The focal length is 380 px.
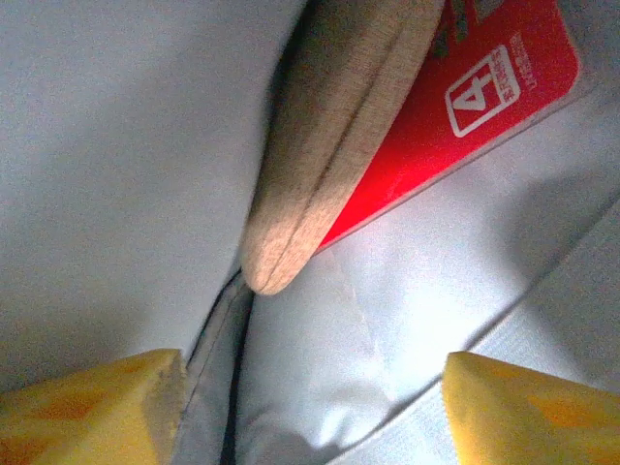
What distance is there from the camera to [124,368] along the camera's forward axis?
0.079m

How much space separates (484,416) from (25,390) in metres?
0.086

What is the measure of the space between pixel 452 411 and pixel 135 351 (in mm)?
84

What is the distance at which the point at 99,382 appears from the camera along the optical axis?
7.3 centimetres

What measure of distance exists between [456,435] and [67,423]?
79 millimetres

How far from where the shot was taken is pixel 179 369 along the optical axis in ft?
0.301

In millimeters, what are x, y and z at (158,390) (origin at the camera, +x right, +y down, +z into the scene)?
(-31, 34, 80)

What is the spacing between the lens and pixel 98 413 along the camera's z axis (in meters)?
0.062

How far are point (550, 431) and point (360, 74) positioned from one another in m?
0.084

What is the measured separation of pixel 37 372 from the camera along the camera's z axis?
0.075 meters

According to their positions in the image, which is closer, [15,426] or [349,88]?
[15,426]

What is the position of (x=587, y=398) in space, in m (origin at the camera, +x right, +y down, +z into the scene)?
(0.050, 0.030, 0.068)

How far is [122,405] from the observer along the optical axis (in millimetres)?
66

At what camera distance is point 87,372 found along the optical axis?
7.7 centimetres

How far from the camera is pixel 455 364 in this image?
0.086m
